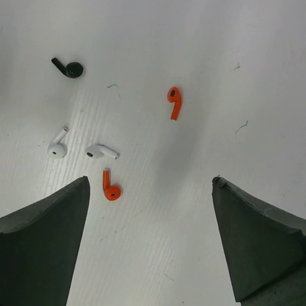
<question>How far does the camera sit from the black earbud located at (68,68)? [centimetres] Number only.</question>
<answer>23.9</answer>
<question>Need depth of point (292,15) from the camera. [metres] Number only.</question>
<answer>0.237</answer>
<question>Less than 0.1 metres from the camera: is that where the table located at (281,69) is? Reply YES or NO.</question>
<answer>NO</answer>
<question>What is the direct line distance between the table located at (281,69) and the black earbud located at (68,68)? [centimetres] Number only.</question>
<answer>20.8</answer>
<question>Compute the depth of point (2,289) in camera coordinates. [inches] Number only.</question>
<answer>2.6</answer>
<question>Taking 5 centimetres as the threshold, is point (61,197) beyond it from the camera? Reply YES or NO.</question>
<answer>YES</answer>
